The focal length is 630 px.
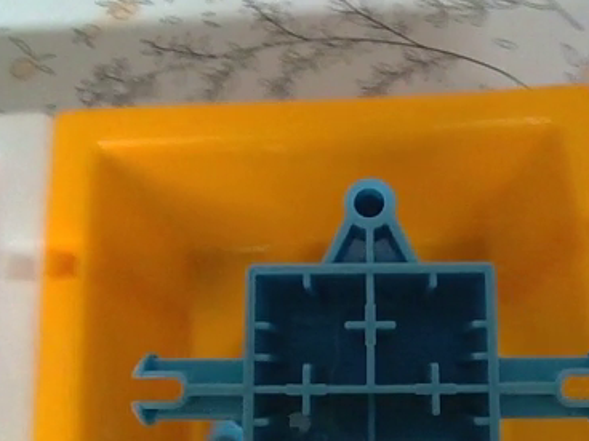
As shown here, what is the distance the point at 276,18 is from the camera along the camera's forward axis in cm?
24.1

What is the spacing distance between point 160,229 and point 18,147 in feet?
0.136

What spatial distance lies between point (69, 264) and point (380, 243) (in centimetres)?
7.1

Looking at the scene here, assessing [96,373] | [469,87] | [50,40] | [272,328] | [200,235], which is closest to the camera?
[272,328]

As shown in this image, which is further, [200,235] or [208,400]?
[200,235]

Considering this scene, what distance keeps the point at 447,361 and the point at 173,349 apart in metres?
0.107

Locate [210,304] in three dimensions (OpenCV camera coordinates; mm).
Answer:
(-26, 26, 196)

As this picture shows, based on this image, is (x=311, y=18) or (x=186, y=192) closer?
(x=186, y=192)

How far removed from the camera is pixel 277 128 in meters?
0.140

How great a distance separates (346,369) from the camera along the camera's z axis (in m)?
0.084

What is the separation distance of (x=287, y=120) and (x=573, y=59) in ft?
0.451

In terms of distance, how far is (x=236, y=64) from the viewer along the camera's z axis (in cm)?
23.6

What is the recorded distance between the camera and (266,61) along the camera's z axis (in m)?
0.235

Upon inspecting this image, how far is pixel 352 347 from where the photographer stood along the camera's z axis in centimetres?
8.5

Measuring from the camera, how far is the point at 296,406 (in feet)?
0.272

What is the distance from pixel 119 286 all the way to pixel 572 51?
0.588ft

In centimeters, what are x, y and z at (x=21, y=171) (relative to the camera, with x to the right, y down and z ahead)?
(-5.8, -1.0, 14.2)

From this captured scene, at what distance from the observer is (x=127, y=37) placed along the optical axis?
0.244 metres

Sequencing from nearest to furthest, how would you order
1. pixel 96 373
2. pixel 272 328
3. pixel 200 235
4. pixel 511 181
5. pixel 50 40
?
pixel 272 328 → pixel 96 373 → pixel 511 181 → pixel 200 235 → pixel 50 40

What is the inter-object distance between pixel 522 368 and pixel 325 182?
0.084 m

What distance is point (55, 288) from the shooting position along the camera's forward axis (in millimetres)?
130

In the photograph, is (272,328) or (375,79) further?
(375,79)

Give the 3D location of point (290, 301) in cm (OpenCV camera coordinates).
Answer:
(0.0, 1.1, 8.7)
